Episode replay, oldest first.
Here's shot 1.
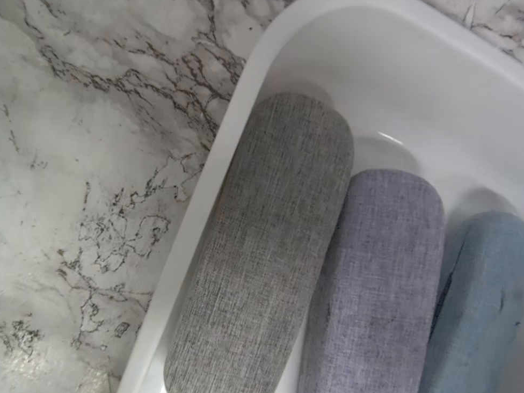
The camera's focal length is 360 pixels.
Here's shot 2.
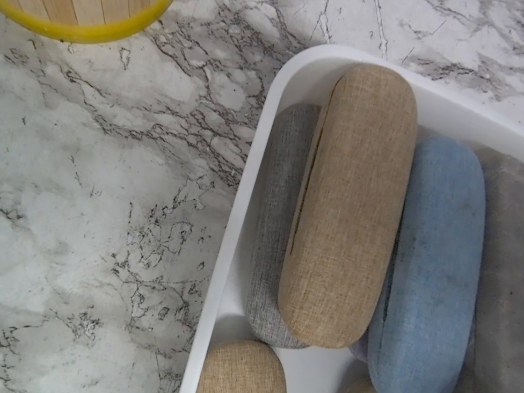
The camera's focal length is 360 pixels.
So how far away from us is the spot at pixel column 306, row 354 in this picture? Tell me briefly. Around 254 mm.
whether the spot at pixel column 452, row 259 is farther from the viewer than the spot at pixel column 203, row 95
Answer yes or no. No.
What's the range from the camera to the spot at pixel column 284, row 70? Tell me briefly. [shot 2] Around 224 mm.
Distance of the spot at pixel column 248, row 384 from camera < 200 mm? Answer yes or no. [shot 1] Yes.
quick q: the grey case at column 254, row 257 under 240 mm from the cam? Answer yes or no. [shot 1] Yes.
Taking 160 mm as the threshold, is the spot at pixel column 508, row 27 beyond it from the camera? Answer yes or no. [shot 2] Yes.
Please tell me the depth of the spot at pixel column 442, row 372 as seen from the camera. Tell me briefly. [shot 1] Close to 201 mm.
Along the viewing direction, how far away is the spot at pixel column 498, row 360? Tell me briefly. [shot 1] It's 209 mm away.
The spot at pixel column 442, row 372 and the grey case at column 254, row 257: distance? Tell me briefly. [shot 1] roughly 125 mm
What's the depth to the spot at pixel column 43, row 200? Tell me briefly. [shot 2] Roughly 227 mm from the viewpoint.
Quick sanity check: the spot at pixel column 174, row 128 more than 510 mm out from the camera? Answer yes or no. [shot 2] No.
